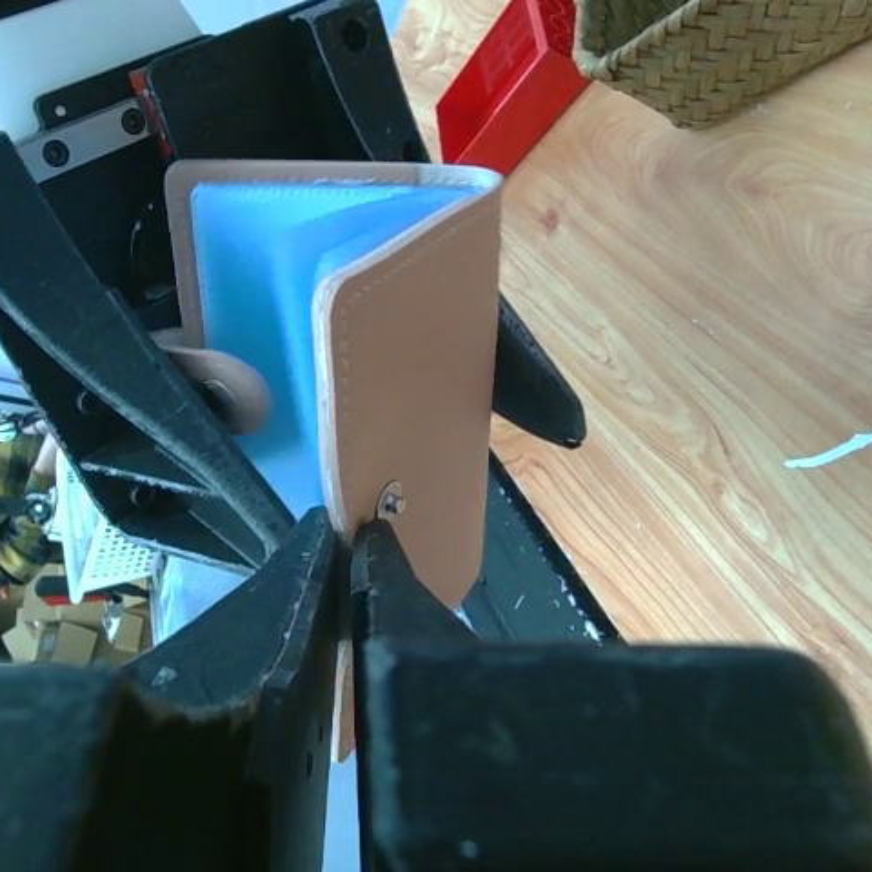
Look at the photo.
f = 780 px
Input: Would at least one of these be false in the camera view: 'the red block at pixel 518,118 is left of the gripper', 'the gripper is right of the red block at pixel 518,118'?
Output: Yes.
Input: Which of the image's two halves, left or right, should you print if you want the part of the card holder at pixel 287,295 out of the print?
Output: Right.
